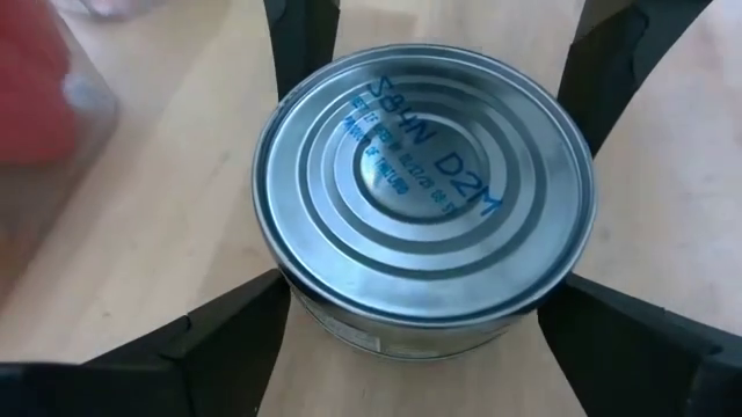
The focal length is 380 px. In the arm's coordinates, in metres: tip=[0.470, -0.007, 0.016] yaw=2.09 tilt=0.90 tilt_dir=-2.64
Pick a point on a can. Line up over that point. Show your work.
Can: at (423, 198)
Going straight down, the gripper lands at: (408, 278)
Offset right in the picture: about 0.000 m
Offset up in the picture: about 0.004 m
Picture right, in the arm's axes = (cos(yaw), sin(yaw)) = (cos(2.09), sin(2.09)) = (-0.496, 0.868)
Picture up, in the arm's axes = (-sin(yaw), cos(yaw)) = (-0.868, -0.496)
Move = offset right * picture right + offset up * picture up = 0.000 * (-0.496, 0.868) + 0.004 * (-0.868, -0.496) = (-0.003, -0.002) m
Target = tip + move = (0.470, -0.007) + (-0.003, -0.002) = (0.467, -0.009) m
Length of the move = sqrt((-0.003)^2 + (-0.002)^2) = 0.004 m
Lined up before the move (within 0.02 m)? 0.004 < 0.02, so yes
